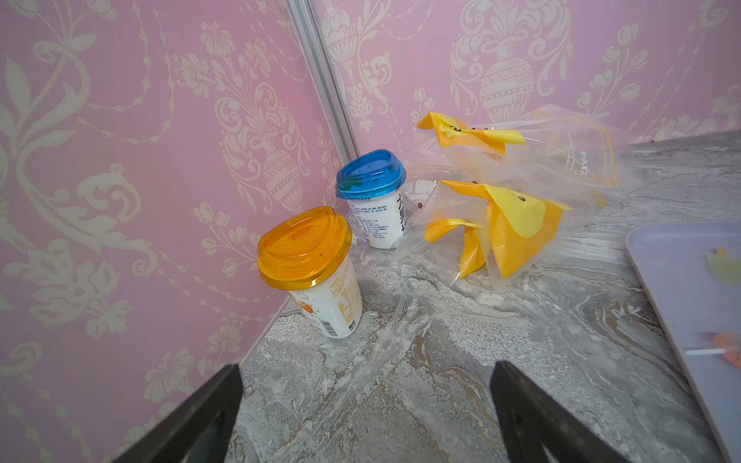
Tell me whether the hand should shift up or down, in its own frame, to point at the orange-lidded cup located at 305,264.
Down.

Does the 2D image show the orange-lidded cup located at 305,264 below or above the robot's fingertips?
Above.

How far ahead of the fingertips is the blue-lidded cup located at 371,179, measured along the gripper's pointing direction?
9.6 inches.

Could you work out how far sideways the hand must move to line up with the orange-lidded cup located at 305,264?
2.1 inches left.

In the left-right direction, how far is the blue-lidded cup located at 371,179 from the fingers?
0.2 inches right.

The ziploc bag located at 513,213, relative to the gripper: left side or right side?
Right.

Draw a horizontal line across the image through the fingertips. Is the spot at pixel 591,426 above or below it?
Below.

